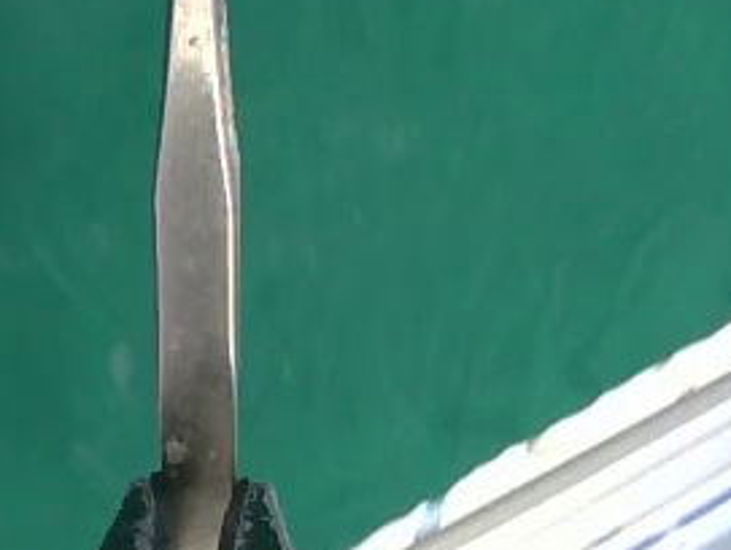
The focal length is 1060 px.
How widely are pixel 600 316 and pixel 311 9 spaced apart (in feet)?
0.505

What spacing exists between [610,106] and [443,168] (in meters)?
0.052

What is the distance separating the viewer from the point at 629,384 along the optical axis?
355mm

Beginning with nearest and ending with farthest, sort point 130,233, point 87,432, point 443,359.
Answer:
1. point 130,233
2. point 87,432
3. point 443,359

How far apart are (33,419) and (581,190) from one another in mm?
151

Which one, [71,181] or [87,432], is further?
[87,432]

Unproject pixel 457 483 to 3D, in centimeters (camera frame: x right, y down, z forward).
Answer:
(2.8, 6.5, 32.8)

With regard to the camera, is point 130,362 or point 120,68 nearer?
point 120,68

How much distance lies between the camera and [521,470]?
1.147 ft

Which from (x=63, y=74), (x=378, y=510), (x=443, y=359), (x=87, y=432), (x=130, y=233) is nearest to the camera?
(x=63, y=74)

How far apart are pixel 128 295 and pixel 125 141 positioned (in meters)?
0.036

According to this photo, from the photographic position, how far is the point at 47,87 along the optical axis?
7.12 inches

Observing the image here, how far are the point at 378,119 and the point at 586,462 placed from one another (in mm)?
189

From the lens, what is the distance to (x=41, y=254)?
198mm

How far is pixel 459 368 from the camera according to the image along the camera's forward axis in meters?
0.295

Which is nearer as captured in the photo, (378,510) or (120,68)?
(120,68)

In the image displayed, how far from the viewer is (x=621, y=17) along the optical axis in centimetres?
25.4

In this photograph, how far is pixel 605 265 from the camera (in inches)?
12.08

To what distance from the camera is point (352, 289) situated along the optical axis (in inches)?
9.96

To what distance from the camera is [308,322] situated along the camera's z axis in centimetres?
25.1

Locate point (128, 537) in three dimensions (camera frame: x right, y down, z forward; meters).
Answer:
(-0.027, 0.029, 0.115)

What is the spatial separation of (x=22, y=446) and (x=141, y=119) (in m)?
0.078

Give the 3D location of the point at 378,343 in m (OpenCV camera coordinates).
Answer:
(0.003, 0.018, 0.269)
